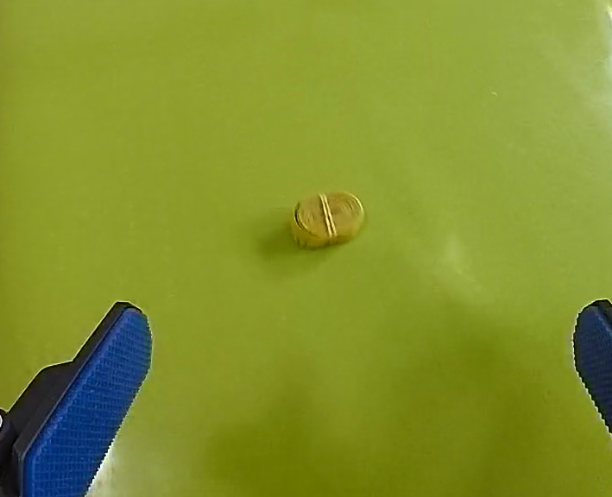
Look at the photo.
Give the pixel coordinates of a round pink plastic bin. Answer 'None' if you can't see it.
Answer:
None
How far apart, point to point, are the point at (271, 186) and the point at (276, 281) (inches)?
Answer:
1.7 inches
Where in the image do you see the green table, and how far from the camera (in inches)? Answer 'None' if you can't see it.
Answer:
(271, 14), 10.7 inches
